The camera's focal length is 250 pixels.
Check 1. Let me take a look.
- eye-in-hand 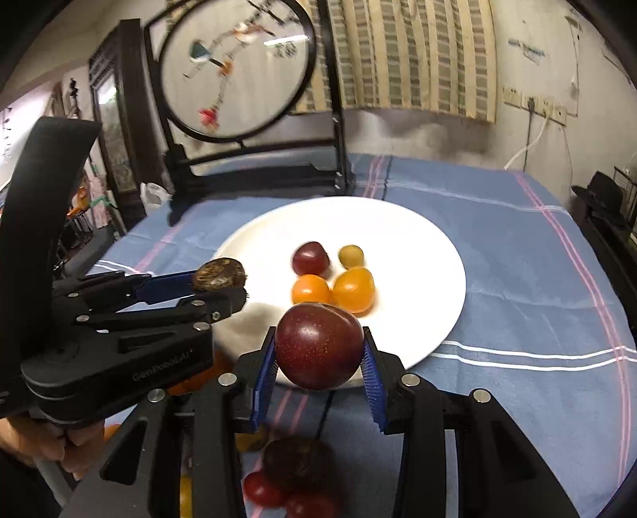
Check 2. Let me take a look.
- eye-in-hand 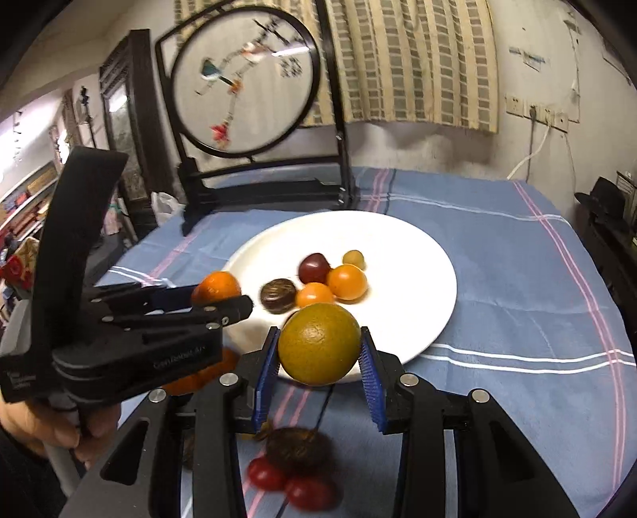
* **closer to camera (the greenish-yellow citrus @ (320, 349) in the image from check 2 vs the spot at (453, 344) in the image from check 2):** greenish-yellow citrus @ (320, 349) in the image from check 2
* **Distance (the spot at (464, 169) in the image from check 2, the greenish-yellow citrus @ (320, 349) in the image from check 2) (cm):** 108
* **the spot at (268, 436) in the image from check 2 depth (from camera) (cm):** 14
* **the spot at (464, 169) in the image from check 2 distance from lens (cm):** 85
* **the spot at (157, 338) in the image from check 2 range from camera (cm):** 8
